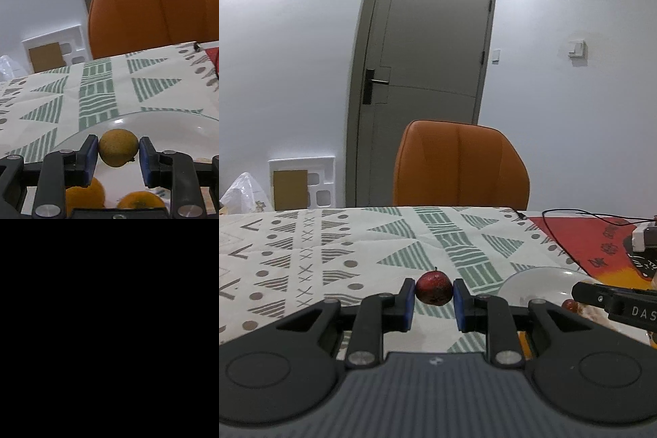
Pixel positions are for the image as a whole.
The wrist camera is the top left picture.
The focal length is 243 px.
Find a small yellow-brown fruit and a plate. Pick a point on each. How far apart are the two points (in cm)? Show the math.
Small yellow-brown fruit: at (118, 151), depth ≈ 12.2 cm
Plate: at (178, 124), depth ≈ 23.1 cm
Offset in the image plane ≈ 5.8 cm
Depth offset = 23.1 - 12.2 = 10.9 cm
Distance = sqrt(offset in the image plane^2 + depth offset^2) = sqrt(5.8^2 + 10.9^2) = 12.3 cm
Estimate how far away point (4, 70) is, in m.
1.575
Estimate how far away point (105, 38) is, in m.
0.658
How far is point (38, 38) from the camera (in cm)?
166.5
